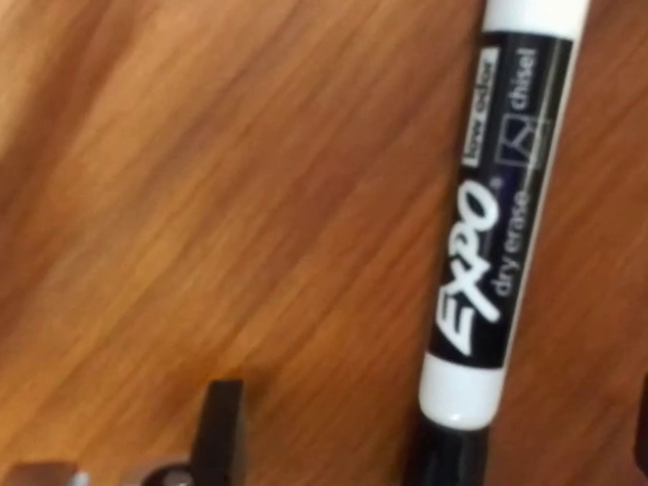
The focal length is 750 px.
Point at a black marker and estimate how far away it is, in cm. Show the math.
Pixel: (511, 182)
Edges: (447, 230), (533, 249)
Apparent span = √((533 - 447)² + (249 - 230)²) = 88 px
Actual span ≈ 1.7 cm
Depth = focal length · actual span / apparent span = 750 · 1.7 / 88 = 14.5 cm
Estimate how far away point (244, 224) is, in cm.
15.0
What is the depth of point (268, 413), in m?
0.16
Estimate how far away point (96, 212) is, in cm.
14.8
